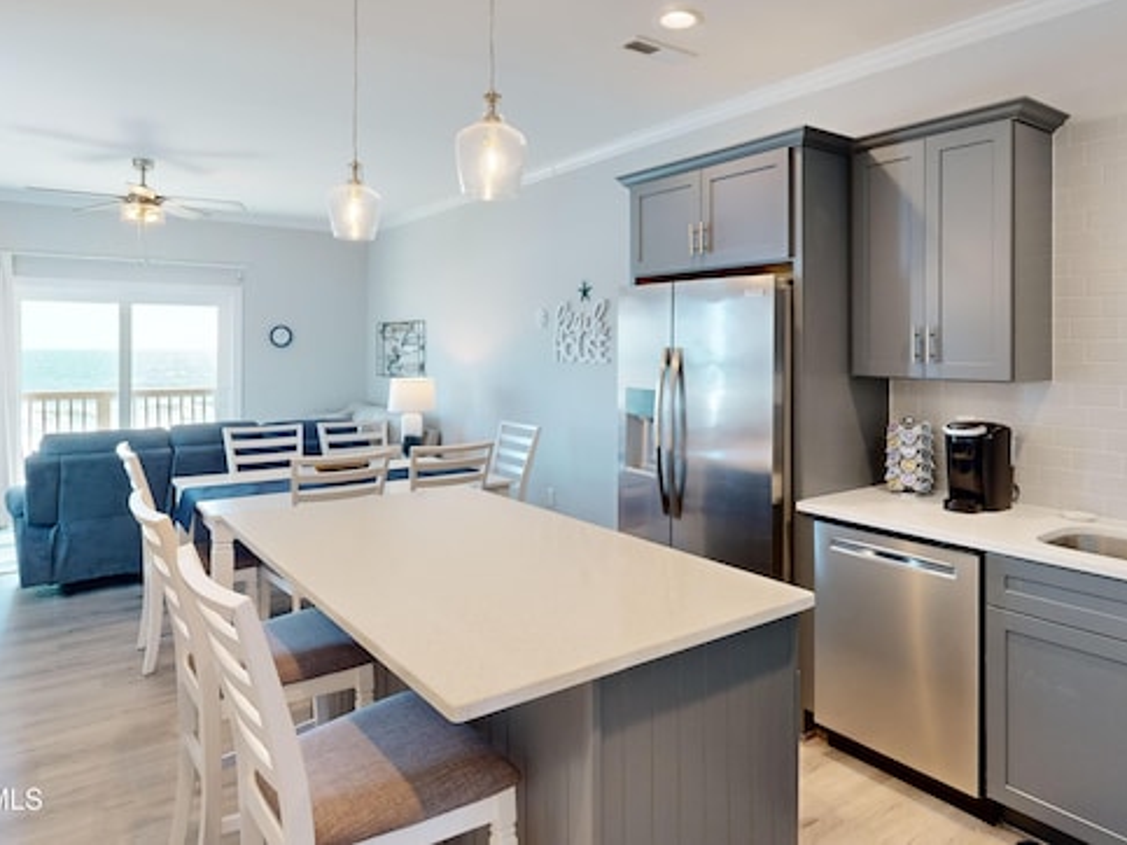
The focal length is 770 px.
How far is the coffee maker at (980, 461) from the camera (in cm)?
273.6
